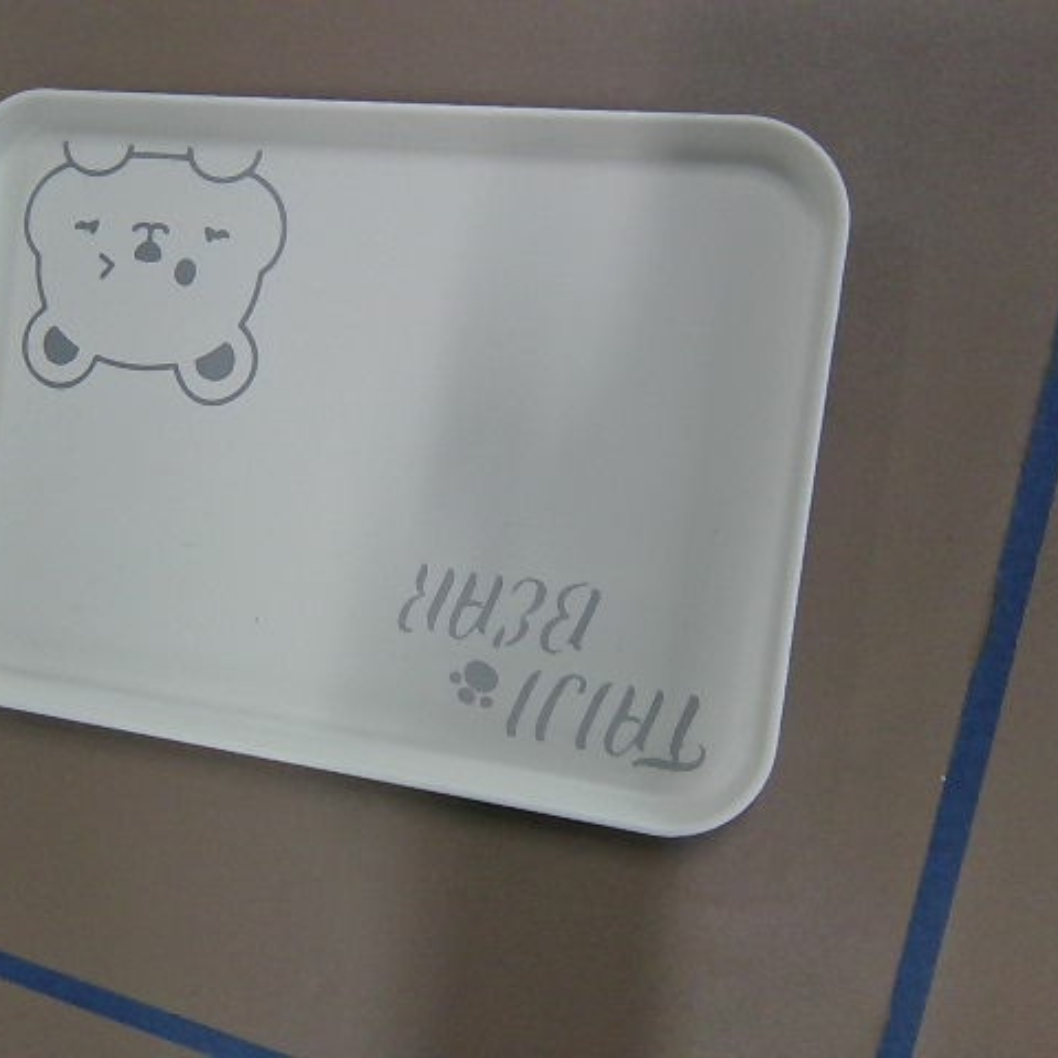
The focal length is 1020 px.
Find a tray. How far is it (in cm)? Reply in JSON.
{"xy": [375, 435], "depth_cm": 34.7}
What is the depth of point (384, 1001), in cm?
34.7
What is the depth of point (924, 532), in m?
0.307
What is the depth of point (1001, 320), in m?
0.303
